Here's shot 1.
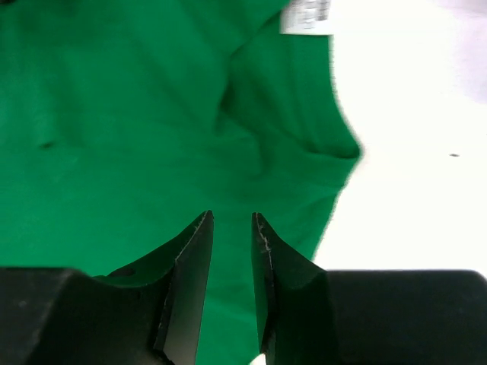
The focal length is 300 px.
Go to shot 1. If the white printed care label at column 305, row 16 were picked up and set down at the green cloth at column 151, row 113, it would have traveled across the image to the left.
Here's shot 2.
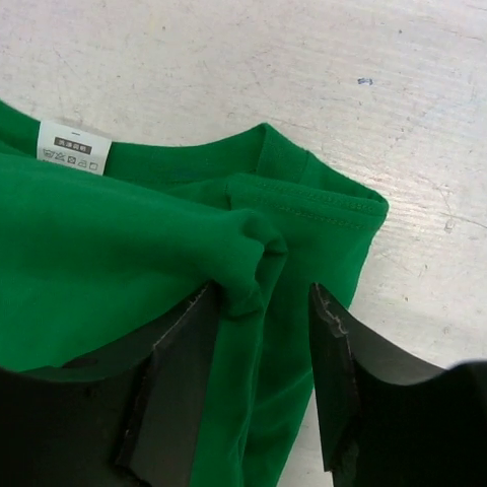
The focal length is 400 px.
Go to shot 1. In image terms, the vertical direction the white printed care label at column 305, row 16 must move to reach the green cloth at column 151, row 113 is down.
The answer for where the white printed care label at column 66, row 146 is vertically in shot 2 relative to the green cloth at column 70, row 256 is up.
